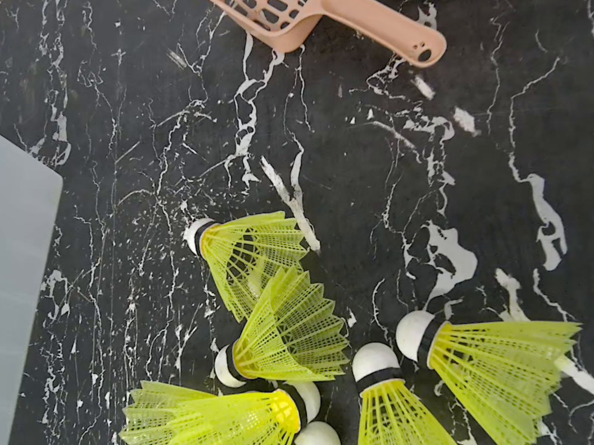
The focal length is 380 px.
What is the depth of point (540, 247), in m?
0.21
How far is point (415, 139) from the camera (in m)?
0.24
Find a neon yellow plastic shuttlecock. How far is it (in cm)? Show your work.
Pixel: (268, 235)
Edge pixels: (212, 275), (295, 223)
Size in the image = √((295 − 212)² + (275 − 223)²) = 98 px
True size ≈ 6.0 cm
Depth = focal length × true size / size in the image = 380 × 6.0 / 98 = 23.3 cm
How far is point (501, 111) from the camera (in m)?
0.23
